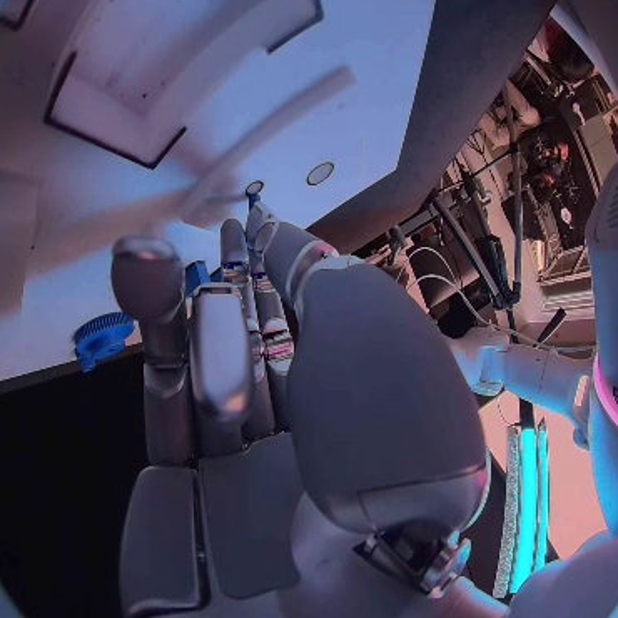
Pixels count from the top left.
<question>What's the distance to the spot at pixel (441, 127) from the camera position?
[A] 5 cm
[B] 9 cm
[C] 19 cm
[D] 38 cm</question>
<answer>C</answer>
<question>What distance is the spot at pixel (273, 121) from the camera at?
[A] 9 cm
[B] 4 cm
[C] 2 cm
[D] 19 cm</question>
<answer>A</answer>
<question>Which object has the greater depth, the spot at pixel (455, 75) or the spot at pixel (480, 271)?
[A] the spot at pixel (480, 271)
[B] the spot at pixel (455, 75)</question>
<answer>A</answer>
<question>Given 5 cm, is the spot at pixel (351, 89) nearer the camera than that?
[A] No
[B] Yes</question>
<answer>A</answer>
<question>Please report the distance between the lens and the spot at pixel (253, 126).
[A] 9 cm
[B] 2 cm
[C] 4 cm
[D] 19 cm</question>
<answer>A</answer>
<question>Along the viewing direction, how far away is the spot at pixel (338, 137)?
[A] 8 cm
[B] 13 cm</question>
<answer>B</answer>
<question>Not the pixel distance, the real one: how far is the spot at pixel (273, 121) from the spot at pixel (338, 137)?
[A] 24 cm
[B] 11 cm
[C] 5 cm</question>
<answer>C</answer>
